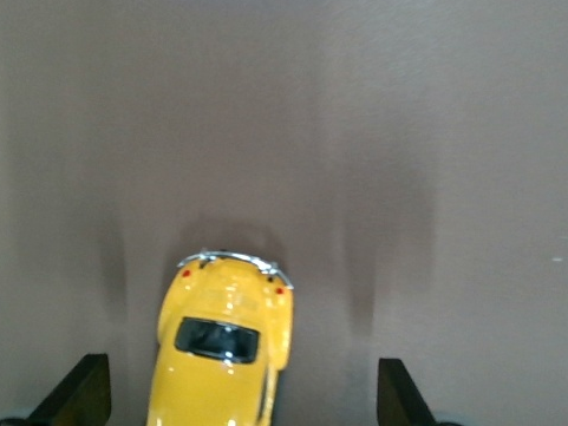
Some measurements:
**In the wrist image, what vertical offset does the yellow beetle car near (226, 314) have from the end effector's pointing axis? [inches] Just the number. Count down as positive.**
-1

